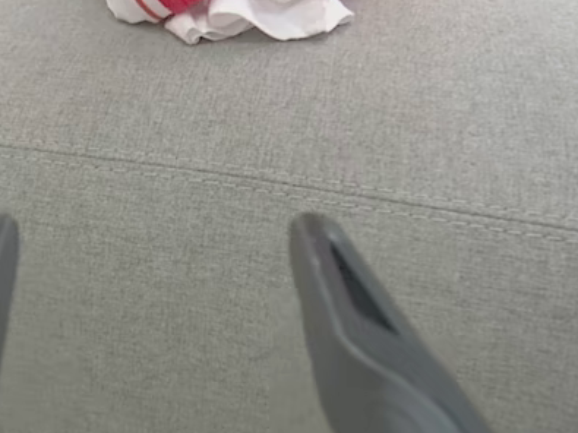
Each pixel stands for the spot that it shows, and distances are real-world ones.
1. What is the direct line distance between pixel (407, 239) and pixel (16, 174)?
Roughly 16.3 centimeters
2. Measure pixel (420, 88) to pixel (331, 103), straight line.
Roughly 4.1 centimeters
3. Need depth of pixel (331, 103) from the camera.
Roughly 31.2 centimeters
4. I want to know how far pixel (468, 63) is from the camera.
Roughly 33.8 centimeters
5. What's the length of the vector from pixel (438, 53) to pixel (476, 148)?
Roughly 6.6 centimeters
